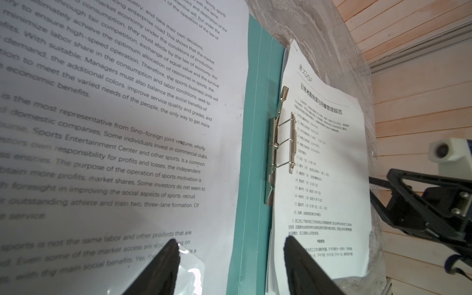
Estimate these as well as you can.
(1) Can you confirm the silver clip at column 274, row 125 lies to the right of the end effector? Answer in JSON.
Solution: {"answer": true}
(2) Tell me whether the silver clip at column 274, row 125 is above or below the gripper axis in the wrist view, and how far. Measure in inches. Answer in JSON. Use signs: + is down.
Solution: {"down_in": -1}
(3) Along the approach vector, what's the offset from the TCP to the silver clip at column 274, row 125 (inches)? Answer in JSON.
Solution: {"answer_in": 5}
